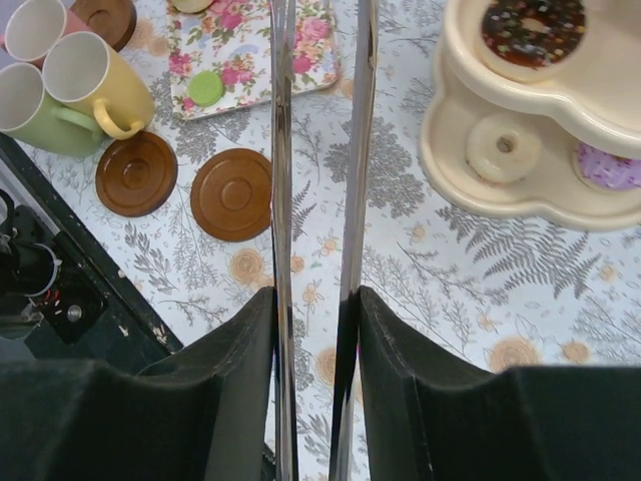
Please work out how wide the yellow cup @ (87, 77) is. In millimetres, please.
76
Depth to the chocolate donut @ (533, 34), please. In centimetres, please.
25.8
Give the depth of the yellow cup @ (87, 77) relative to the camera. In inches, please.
16.9
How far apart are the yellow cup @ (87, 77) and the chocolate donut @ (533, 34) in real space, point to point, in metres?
0.435
